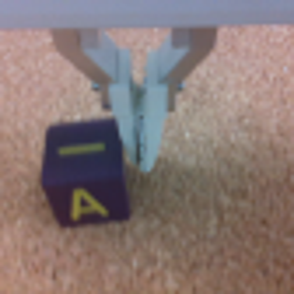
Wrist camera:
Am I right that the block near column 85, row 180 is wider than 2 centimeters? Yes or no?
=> Yes.
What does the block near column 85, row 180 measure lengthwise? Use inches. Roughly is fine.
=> Approx. 2 inches.
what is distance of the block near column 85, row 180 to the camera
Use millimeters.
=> Approx. 151 millimeters.
